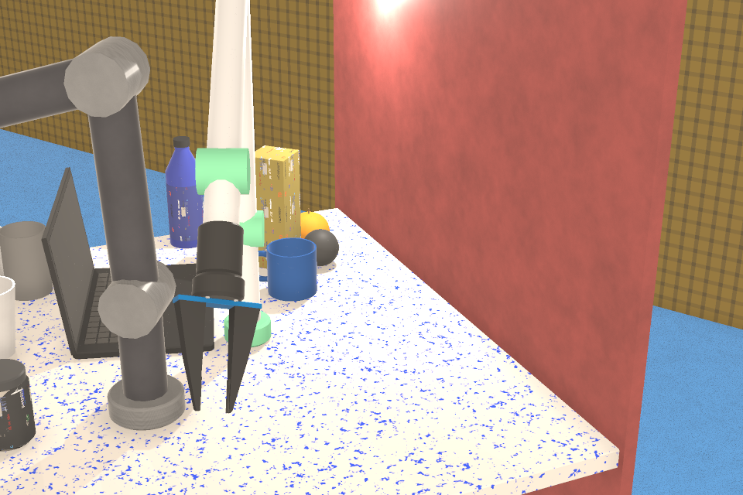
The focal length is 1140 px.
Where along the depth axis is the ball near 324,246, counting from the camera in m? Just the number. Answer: 2.02
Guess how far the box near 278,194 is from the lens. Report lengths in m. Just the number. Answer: 1.98
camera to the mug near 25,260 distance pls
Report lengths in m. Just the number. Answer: 1.89
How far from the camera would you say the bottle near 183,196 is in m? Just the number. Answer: 2.09
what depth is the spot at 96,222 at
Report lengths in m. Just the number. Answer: 4.62
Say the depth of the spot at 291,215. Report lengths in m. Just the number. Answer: 2.02
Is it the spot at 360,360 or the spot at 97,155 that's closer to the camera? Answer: spot at 97,155
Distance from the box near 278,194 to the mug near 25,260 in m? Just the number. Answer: 0.44
